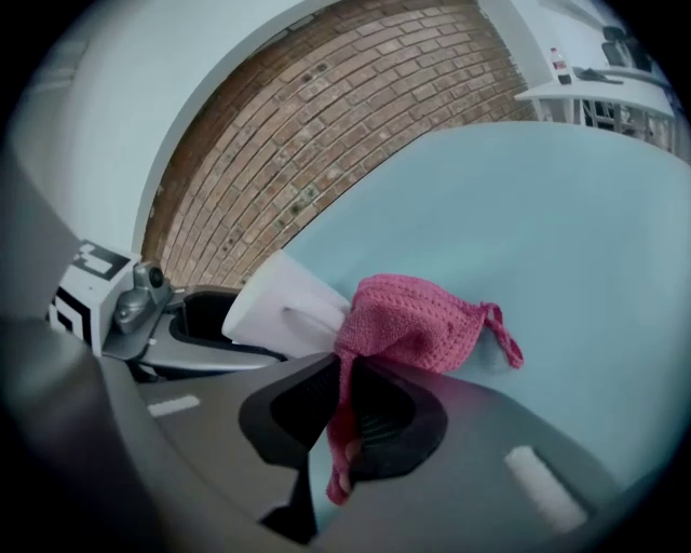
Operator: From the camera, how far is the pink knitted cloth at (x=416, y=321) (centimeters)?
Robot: 9.4 centimeters.
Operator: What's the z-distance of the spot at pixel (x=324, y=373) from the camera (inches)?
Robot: 3.2 inches.
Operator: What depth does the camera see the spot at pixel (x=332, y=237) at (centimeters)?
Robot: 35.8 centimeters.
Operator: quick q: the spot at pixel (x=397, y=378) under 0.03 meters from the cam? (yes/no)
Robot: No.
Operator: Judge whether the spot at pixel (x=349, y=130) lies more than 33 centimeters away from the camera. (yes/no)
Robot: Yes.
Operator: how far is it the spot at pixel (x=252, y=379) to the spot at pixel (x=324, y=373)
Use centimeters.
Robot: 3.8 centimeters.
